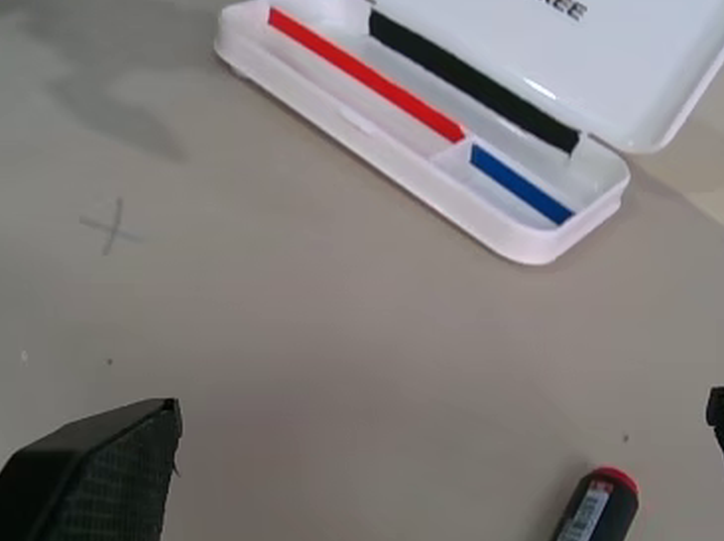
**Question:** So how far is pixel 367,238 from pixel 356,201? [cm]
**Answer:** As the crow flies, pixel 367,238 to pixel 356,201 is 2.2 cm.

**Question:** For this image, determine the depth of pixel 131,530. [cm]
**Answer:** Pixel 131,530 is at a depth of 8.4 cm.

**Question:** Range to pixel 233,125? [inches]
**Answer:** The range from the camera to pixel 233,125 is 13.9 in.

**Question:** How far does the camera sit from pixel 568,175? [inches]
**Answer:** The distance from the camera to pixel 568,175 is 14.0 in.

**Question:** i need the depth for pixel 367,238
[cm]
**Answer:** From the lens, pixel 367,238 is about 31.5 cm away.

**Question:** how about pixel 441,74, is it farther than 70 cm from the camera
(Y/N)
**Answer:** N.

